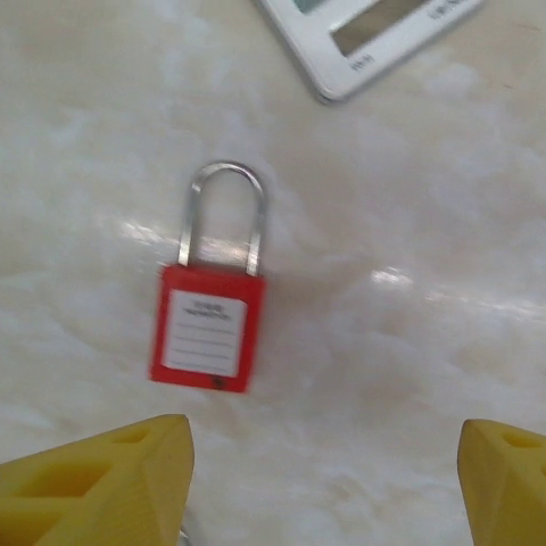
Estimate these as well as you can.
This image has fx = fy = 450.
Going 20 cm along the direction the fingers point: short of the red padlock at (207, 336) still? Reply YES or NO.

NO.

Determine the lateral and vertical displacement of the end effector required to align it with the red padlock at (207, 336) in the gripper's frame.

Left 45 mm / down 24 mm.

